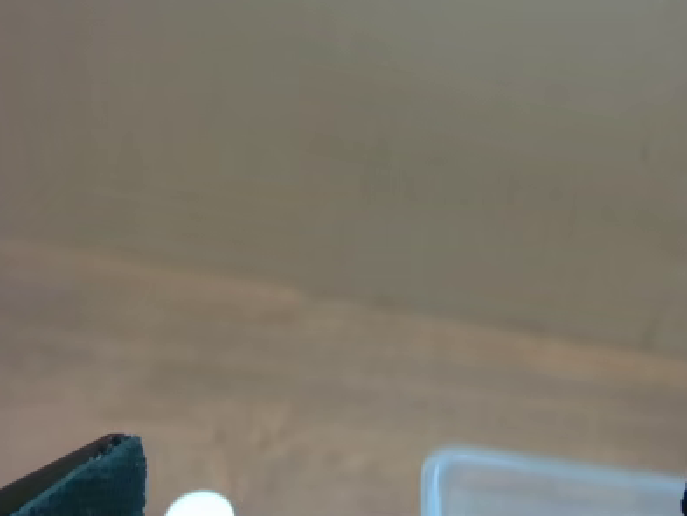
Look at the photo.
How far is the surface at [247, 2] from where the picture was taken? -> 55.3 centimetres.
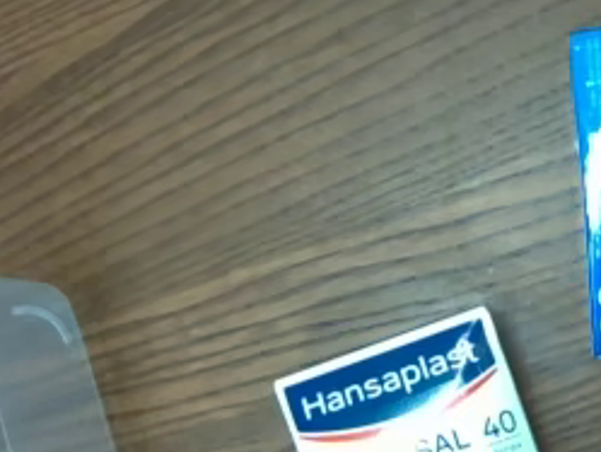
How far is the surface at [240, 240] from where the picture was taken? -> 32.7 centimetres.
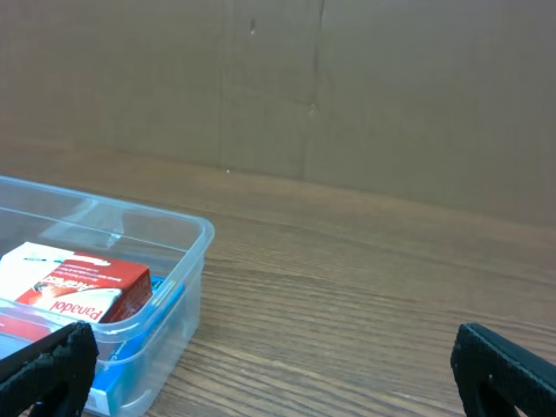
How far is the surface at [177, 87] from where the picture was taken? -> 61.9 centimetres.
